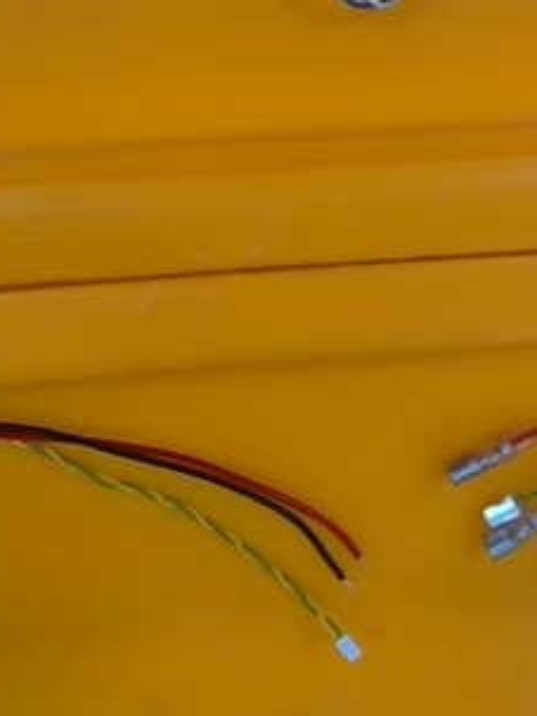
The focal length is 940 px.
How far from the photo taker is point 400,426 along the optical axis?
0.732 ft

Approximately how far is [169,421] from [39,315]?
2.95 inches

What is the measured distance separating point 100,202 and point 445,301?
0.057 meters

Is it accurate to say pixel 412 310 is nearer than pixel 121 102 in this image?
Yes

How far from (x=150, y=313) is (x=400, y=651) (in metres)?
0.131

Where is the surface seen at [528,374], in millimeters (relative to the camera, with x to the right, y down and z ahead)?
(62, 4, 221)

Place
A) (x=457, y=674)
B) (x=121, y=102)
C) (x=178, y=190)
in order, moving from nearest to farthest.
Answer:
(x=178, y=190)
(x=121, y=102)
(x=457, y=674)

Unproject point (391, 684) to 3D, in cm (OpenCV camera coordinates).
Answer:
(3.2, 8.6, 23.9)

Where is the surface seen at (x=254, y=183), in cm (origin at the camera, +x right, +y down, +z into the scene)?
(-0.2, -2.7, 14.9)

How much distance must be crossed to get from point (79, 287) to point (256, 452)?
85 millimetres

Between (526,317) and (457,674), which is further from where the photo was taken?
(457,674)

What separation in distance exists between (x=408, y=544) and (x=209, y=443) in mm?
56

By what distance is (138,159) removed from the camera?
20.2cm

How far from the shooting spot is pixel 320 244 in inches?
5.91

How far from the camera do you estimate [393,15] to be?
0.665 feet

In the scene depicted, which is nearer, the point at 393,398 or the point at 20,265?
the point at 20,265

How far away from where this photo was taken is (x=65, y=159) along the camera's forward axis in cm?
20.6

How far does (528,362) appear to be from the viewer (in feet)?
0.722

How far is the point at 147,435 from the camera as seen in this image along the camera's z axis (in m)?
0.222

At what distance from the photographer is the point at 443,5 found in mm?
202

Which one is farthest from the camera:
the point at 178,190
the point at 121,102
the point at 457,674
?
the point at 457,674

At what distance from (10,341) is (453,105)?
112 mm

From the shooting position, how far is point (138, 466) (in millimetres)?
224
